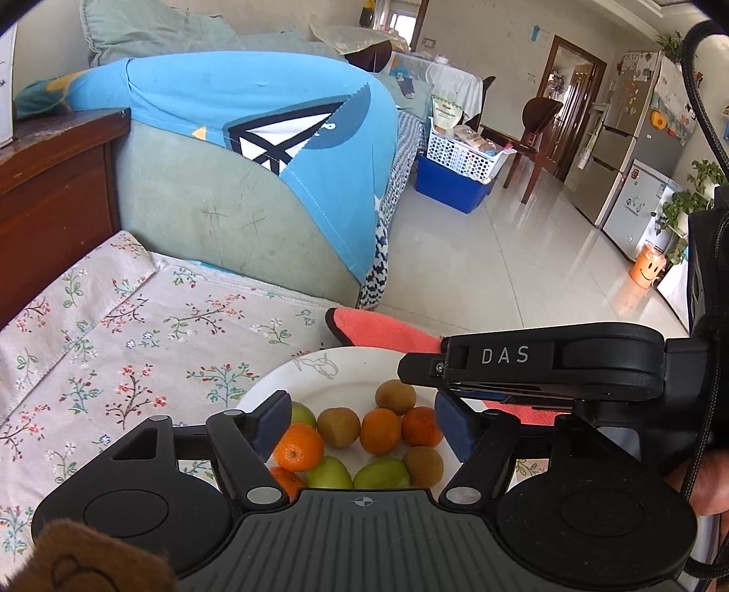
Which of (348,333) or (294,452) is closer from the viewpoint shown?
(294,452)

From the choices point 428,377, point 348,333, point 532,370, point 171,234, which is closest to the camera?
point 532,370

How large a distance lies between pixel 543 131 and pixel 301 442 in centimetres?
245.5

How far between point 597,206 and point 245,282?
310.8 centimetres

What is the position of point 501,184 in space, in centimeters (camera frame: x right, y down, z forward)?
(106.0, -101.3, 236.0)

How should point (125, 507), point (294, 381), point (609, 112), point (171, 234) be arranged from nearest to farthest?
point (125, 507), point (294, 381), point (171, 234), point (609, 112)

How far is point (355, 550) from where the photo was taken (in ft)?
0.15

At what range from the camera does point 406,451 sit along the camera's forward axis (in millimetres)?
222

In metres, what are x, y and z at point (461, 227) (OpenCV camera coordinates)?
(0.436, -0.400, 1.470)

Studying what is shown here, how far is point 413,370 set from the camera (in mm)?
189

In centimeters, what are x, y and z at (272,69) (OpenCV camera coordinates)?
(-8.2, -21.7, 23.5)

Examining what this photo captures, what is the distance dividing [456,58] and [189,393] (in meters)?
4.78

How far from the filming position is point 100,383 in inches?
8.32

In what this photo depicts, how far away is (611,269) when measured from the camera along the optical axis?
1.70 meters

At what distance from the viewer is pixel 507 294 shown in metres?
1.12

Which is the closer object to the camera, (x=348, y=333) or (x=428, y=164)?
(x=348, y=333)

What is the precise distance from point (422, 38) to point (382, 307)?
4.39 meters

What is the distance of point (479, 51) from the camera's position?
10.655 ft

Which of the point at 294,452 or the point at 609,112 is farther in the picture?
the point at 609,112

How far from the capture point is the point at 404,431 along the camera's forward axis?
0.22 metres

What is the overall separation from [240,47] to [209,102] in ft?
2.44

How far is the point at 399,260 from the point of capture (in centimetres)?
110.7

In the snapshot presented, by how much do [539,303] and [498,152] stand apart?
793 mm
